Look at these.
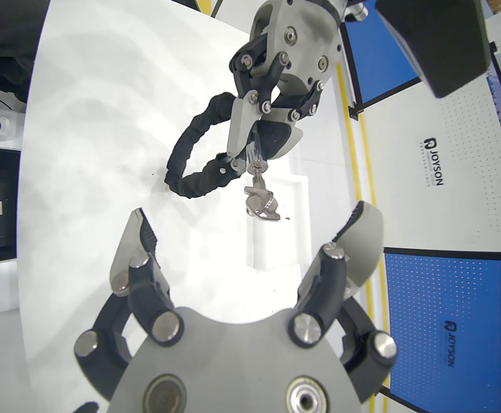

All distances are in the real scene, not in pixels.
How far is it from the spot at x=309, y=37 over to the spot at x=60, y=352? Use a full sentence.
The Euclidean distance from the spot at x=309, y=37 to the spot at x=60, y=352 measures 525 mm.
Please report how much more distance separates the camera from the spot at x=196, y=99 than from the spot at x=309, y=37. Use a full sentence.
Relative to the spot at x=309, y=37, the spot at x=196, y=99 is further back by 316 mm.
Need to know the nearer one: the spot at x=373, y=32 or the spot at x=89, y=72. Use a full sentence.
Comparing the spot at x=373, y=32 with the spot at x=89, y=72, the nearer to the camera is the spot at x=89, y=72.
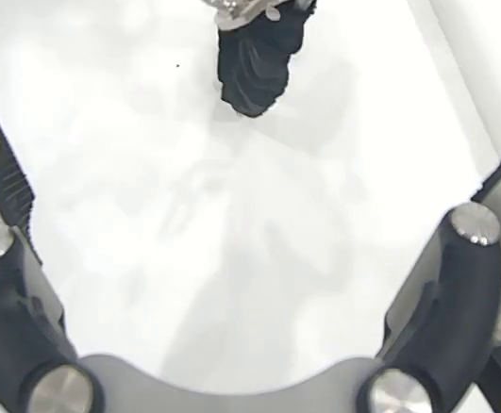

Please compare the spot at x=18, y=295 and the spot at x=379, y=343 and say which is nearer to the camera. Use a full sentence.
Checking the spot at x=18, y=295 against the spot at x=379, y=343, the one with less depth is the spot at x=18, y=295.
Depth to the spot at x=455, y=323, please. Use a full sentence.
From where the picture was taken, the spot at x=455, y=323 is about 74 mm away.
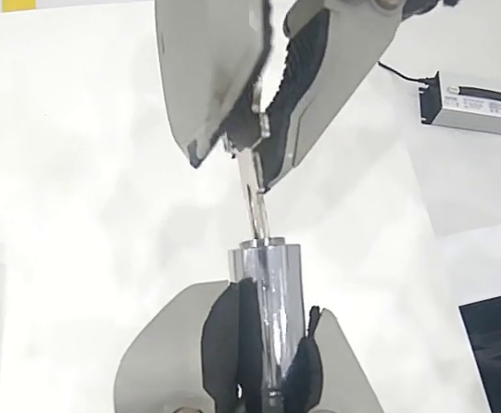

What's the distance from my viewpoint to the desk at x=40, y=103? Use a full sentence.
The distance between the lens and the desk at x=40, y=103 is 490 mm.
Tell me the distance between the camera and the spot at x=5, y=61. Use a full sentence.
Measured from the camera, the spot at x=5, y=61 is 512 mm away.
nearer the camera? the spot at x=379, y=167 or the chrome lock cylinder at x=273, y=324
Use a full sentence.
In this photo, of the spot at x=379, y=167 and the chrome lock cylinder at x=273, y=324, the one closer to the camera is the chrome lock cylinder at x=273, y=324.
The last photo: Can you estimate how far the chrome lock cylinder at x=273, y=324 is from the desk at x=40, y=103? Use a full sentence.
The estimated distance from the chrome lock cylinder at x=273, y=324 to the desk at x=40, y=103 is 466 mm.
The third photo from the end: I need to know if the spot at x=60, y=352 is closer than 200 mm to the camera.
No
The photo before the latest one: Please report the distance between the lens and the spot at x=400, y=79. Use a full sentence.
The picture puts the spot at x=400, y=79 at a depth of 403 mm.
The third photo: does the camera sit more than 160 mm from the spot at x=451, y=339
Yes
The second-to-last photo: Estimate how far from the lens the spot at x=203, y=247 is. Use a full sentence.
The spot at x=203, y=247 is at a depth of 417 mm.
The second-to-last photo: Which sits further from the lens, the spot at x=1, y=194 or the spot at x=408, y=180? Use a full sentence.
Of the spot at x=408, y=180 and the spot at x=1, y=194, the one farther from the camera is the spot at x=408, y=180.
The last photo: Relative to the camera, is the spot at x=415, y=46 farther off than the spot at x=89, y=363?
Yes
